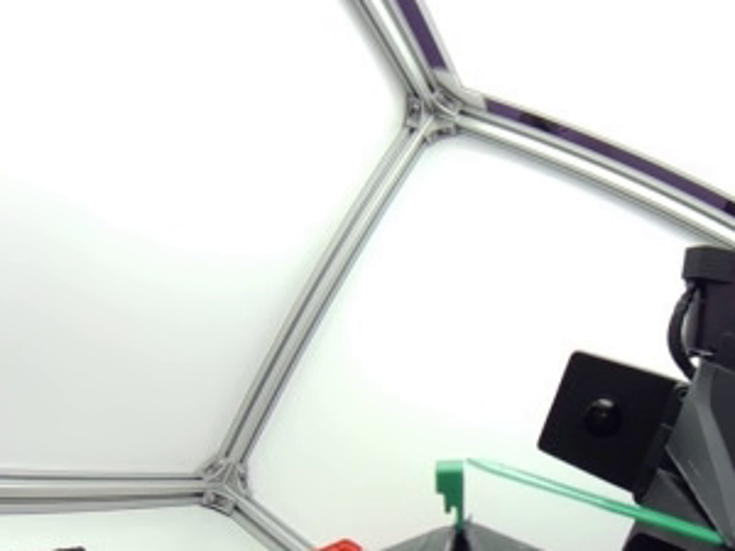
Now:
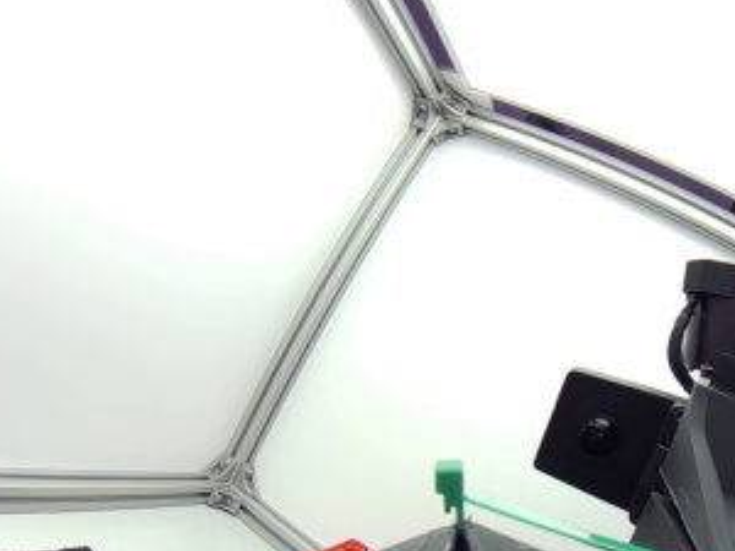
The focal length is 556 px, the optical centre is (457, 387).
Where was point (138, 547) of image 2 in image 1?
[131, 547]
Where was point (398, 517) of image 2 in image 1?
[396, 518]
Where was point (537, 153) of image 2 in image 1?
[531, 152]
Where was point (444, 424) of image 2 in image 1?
[440, 426]
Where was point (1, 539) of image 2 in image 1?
out of view
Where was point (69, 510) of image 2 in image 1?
[63, 511]
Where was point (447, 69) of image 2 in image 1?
[439, 69]
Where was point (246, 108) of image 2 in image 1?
[238, 109]
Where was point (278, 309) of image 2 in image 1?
[271, 309]
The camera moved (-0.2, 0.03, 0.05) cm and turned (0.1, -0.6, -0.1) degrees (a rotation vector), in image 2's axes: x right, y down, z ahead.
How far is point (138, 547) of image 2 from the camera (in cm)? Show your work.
Match in image 1: (131, 547)
Lens distortion: too large to triangulate
Depth by eye ≈ 59.7 cm
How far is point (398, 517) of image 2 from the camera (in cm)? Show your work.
Match in image 1: (396, 518)
Lens distortion: small
Corrected for the turn = (396, 518) rotated by (-0.1, 0.6, 0.1) degrees = (402, 519)
Parallax in x = 402 − 398 = 4 px, too small to triangulate
Depth by eye ≈ 83.0 cm
